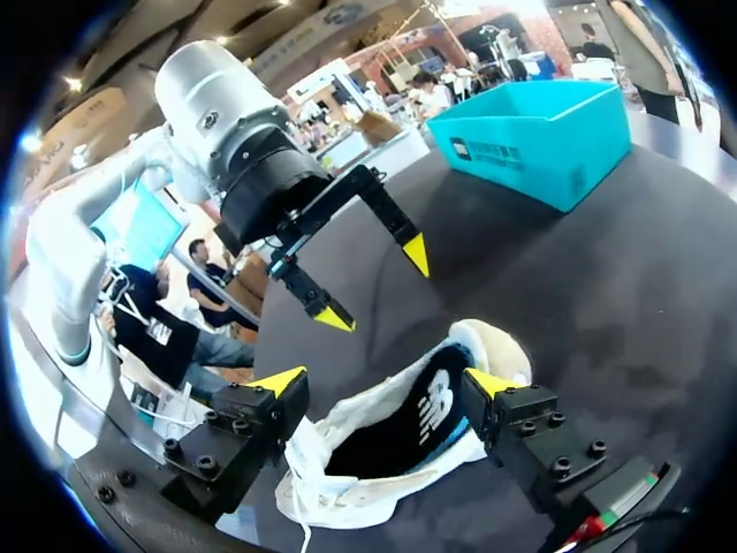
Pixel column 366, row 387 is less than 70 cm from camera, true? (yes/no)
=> Yes.
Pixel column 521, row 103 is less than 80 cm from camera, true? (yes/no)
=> Yes.
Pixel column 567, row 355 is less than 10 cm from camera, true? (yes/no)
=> No.
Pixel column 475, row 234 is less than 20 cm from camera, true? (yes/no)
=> No.
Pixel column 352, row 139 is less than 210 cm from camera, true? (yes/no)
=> Yes.
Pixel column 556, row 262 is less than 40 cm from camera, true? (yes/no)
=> Yes.
